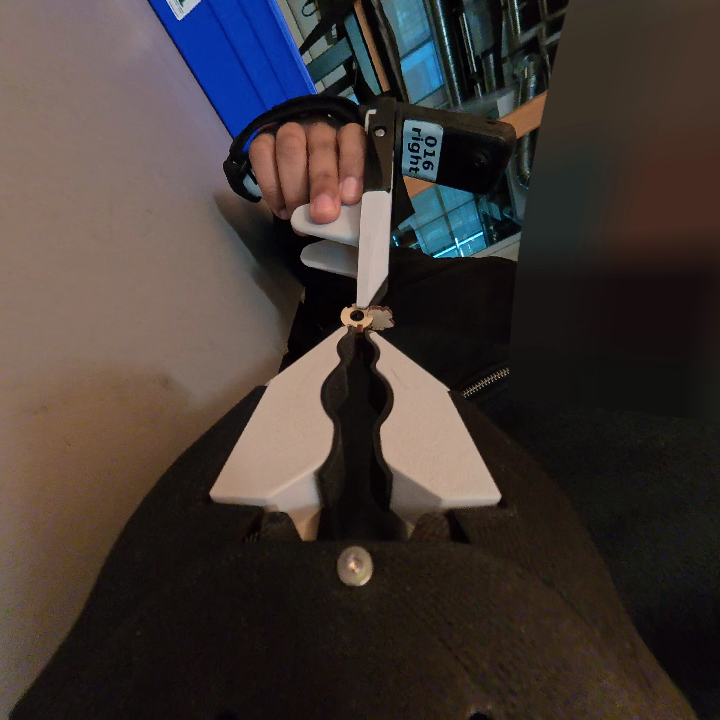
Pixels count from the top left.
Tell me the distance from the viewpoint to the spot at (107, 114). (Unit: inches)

7 inches

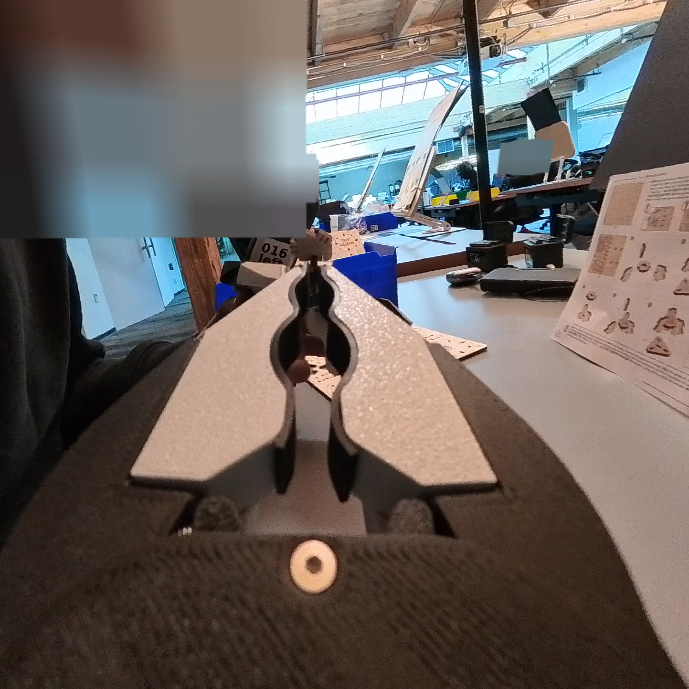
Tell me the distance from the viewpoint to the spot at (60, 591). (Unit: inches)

2 inches

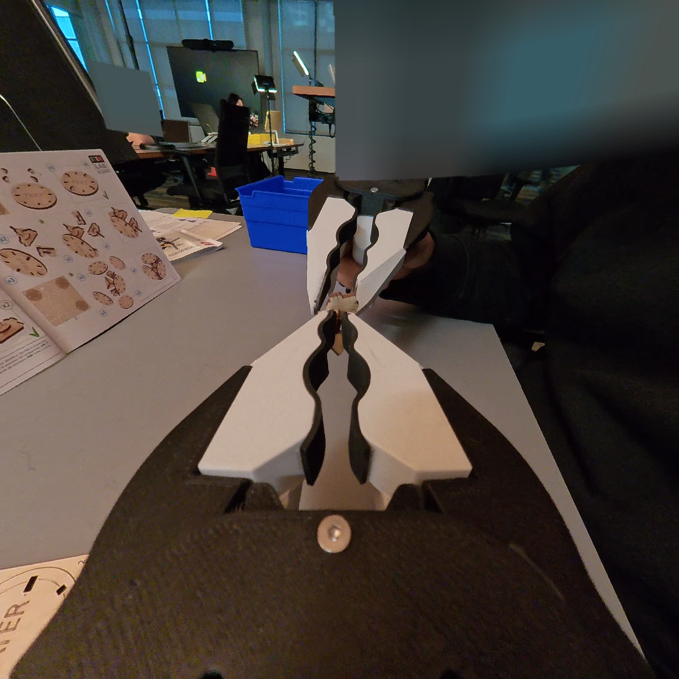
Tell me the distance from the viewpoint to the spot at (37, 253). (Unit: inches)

10 inches

